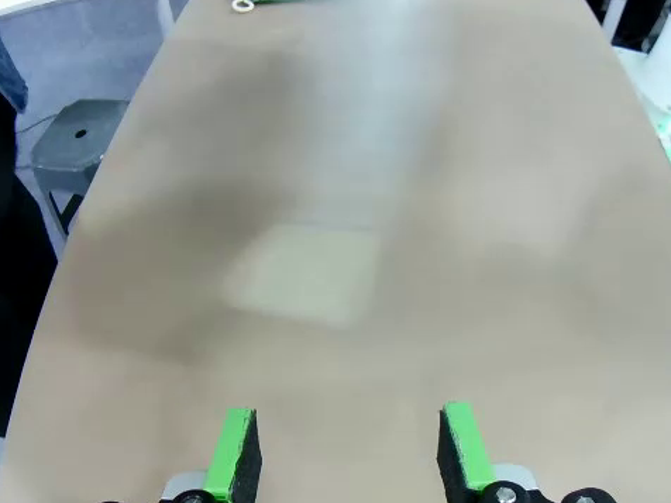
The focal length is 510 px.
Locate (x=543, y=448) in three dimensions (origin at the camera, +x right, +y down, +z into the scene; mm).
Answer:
(143, 134, 313)

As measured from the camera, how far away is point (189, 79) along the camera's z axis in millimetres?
556

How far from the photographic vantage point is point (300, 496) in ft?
0.994

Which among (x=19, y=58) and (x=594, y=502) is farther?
(x=19, y=58)

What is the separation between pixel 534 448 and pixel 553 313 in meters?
0.110

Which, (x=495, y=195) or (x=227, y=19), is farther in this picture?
(x=227, y=19)

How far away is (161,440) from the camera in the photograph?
0.325m

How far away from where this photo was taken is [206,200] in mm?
446

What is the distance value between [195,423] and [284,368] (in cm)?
7.4

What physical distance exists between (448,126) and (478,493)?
0.438 m

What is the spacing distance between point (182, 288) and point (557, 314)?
0.297 meters

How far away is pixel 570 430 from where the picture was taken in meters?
0.320

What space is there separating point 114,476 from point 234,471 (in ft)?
0.859

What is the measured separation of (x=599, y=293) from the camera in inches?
15.04

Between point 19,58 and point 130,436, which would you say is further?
point 19,58

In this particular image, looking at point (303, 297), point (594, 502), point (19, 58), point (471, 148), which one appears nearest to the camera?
point (594, 502)

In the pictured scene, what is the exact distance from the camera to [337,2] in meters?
0.644

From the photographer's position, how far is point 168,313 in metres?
0.383

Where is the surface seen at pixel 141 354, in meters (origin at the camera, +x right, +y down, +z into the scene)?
(-0.147, 0.076, 0.363)

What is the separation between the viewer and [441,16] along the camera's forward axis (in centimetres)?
62.0

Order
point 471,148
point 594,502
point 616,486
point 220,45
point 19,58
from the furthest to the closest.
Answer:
point 19,58 > point 220,45 > point 471,148 > point 616,486 > point 594,502

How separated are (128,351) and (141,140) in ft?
0.786

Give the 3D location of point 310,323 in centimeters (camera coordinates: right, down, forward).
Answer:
(-1.8, 5.3, 37.5)
